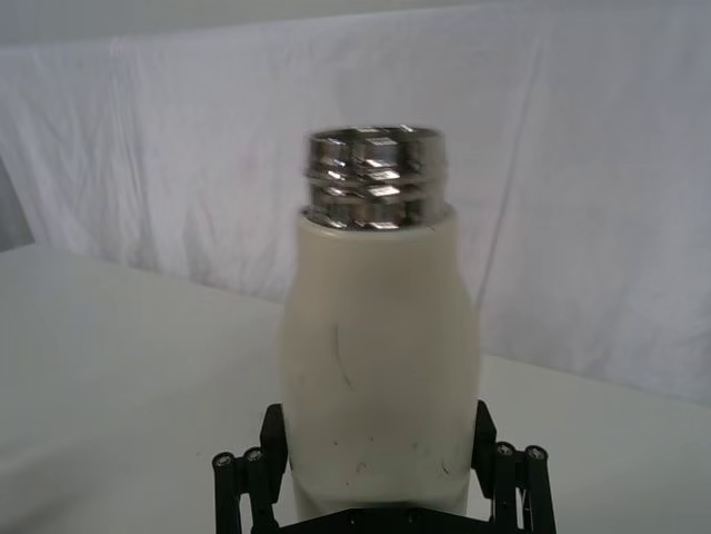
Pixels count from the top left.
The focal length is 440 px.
Q1. I want to know how far point (110, 332) is from the camera. Give it in inches. Number only.
A1. 18.4

Q2. Is the distance from the camera to point (330, 464) greater than the distance to point (358, 293)?
A2. yes

Q3. I'd like the distance from the camera to point (72, 316). Give it in inches. Number only.
A3. 19.7

Q4. Distance between point (358, 293) and point (330, 464) please
Give it in inches. Number only.
A4. 2.5

Q5. How far back from the lens is point (0, 246)? Give it in inches. Number only.
A5. 34.2

Q6. From where this photo was taken, how far away is point (350, 46)? Give it in inches. Number only.
A6. 17.4

Q7. From this vantage point, how far off is point (338, 375)? Give it in inches. Number only.
A7. 5.1

